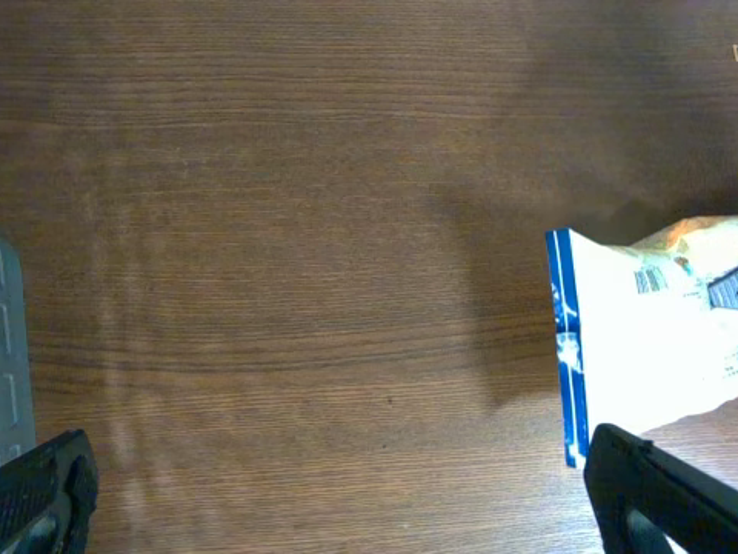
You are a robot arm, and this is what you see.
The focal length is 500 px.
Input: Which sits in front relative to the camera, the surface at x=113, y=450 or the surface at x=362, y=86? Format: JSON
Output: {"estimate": "surface at x=113, y=450"}
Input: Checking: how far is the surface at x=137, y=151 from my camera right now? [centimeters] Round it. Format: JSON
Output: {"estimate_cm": 32}
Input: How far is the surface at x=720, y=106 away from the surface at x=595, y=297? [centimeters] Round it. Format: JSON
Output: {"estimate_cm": 23}
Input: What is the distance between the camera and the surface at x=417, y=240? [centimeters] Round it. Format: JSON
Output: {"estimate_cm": 34}
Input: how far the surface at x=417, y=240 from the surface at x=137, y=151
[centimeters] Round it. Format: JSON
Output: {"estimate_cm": 19}
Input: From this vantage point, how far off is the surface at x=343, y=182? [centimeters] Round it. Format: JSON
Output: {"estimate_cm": 34}
